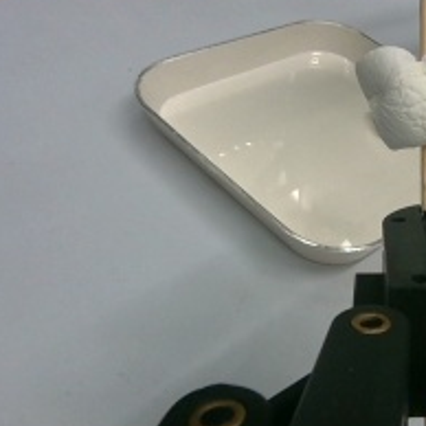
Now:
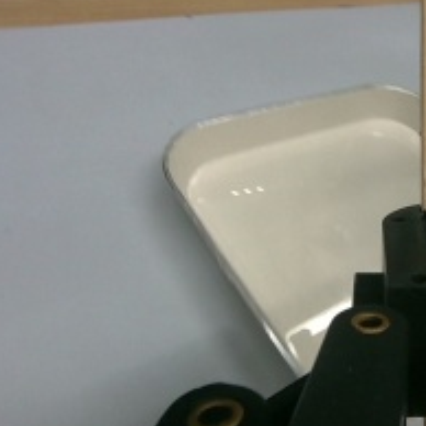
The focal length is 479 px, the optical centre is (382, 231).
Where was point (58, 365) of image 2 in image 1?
[90, 252]
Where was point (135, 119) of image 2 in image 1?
[100, 69]
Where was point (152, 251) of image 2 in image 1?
[144, 167]
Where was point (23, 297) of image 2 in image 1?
[45, 209]
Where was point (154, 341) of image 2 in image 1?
[164, 229]
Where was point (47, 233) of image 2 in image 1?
[50, 162]
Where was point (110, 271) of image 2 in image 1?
[113, 184]
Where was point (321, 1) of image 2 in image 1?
out of view
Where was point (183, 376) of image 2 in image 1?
[194, 250]
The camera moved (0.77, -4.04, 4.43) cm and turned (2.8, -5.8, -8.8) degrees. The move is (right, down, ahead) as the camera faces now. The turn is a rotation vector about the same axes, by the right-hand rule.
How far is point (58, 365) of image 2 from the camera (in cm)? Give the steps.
Same point in image 1: (90, 252)
Lens distortion: small
Corrected for the turn = (90, 252) rotated by (-2.8, 5.8, 8.8) degrees = (151, 235)
Parallax in y = 235 − 365 = -130 px
Pixels from centre = 235 − 231 = 4 px
Depth = (focal length × move down − pixels from centre × move ahead) ÷ parallax = (479 × (-4.04) − 4 × 4.43) ÷ (-130) = (-1935.16 − 17.72) ÷ (-130) = -1952.88 ÷ (-130) = 15.0 cm
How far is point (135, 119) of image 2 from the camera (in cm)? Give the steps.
Same point in image 1: (100, 69)
Lens distortion: small
Corrected for the turn = (100, 69) rotated by (-2.8, 5.8, 8.8) degrees = (190, 67)
Parallax in x = 190 − 135 = 55 px
Pixels from centre = 190 − 382 = -192 px
Depth = (focal length × move right − pixels from centre × move ahead) ÷ parallax = (479 × 0.77 − (-192) × 4.43) ÷ 55 = (368.83 − (-850.56)) ÷ 55 = 1219.39 ÷ 55 = 22.2 cm
